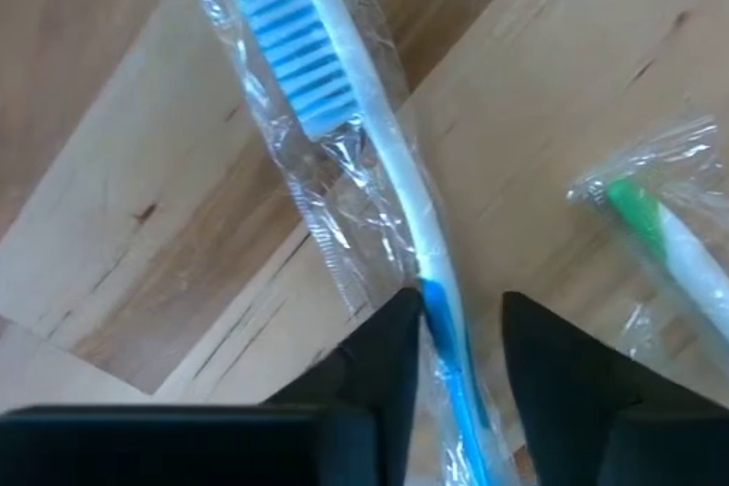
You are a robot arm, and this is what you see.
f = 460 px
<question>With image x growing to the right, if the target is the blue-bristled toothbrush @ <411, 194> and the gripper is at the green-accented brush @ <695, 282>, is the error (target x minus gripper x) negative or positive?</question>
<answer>negative</answer>
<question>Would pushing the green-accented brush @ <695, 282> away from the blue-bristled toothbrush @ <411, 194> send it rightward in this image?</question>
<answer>yes</answer>
